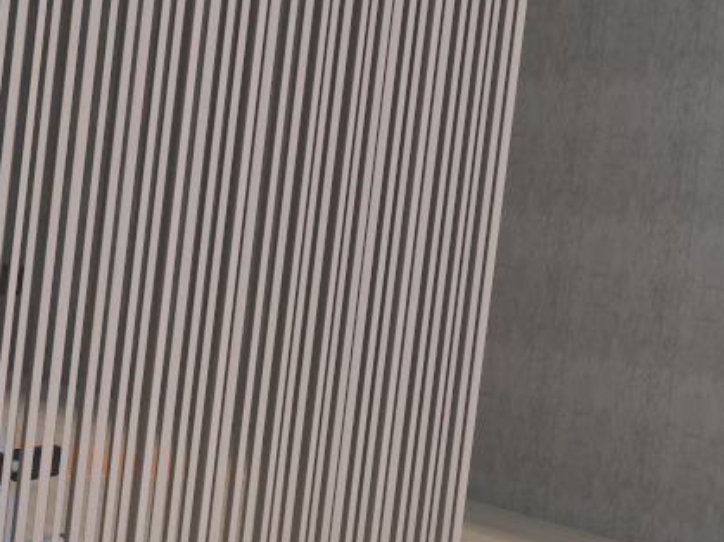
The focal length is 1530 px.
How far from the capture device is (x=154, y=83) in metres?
2.38

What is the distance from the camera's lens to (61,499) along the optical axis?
2.32 metres

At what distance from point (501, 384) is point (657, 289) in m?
0.81

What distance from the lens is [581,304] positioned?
5536mm

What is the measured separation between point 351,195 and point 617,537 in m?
3.01

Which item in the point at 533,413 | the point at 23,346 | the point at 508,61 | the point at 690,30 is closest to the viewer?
the point at 23,346

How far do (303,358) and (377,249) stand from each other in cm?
25

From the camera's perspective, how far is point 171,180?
7.99ft

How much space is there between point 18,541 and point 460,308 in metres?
0.94

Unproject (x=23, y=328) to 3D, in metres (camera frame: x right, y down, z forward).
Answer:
(-0.50, 0.09, 2.26)

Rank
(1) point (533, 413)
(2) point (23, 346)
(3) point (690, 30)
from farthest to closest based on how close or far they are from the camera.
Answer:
(1) point (533, 413), (3) point (690, 30), (2) point (23, 346)

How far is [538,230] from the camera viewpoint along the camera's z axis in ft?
18.8

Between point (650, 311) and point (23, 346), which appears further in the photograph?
point (650, 311)

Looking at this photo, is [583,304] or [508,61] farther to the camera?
[583,304]

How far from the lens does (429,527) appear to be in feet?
9.27

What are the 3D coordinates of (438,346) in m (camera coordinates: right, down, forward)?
(0.14, 0.14, 2.83)

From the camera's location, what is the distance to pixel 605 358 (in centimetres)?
542

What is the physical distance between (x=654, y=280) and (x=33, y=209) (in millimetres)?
3374

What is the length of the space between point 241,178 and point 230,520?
566 millimetres

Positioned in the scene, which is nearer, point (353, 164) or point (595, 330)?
point (353, 164)

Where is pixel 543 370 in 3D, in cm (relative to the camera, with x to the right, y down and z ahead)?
(67, 37, 565)

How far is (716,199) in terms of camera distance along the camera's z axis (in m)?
5.12

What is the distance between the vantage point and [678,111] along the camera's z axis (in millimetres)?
5276
